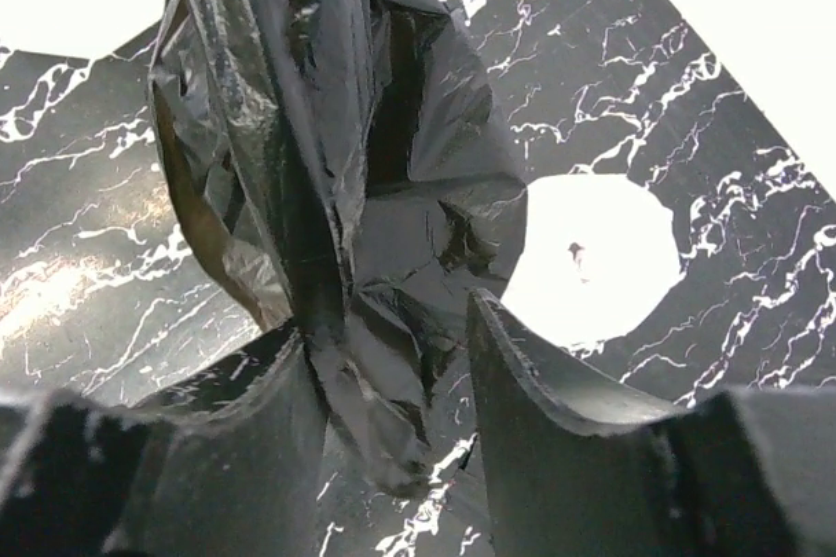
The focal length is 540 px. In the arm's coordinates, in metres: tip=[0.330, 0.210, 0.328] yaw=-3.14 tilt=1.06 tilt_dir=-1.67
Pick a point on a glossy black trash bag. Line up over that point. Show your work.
Glossy black trash bag: at (347, 191)
Going straight down, the gripper lands at: (340, 324)
Error right in the picture: about -0.019 m
Error up in the picture: about 0.019 m
Picture right, in the arm's axes = (cos(yaw), sin(yaw)) = (cos(-3.14), sin(-3.14)) = (-1.000, -0.002)
Picture up, in the arm's axes = (-sin(yaw), cos(yaw)) = (0.002, -1.000)
Move = error right * picture right + error up * picture up = -0.019 * (-1.000, -0.002) + 0.019 * (0.002, -1.000) = (0.019, -0.019) m
Goal = tip + move = (0.330, 0.210) + (0.019, -0.019) = (0.349, 0.191) m
Length of the move = sqrt(0.019^2 + (-0.019)^2) = 0.027 m
Lined up already (within 0.02 m)? 0.027 >= 0.02, so no
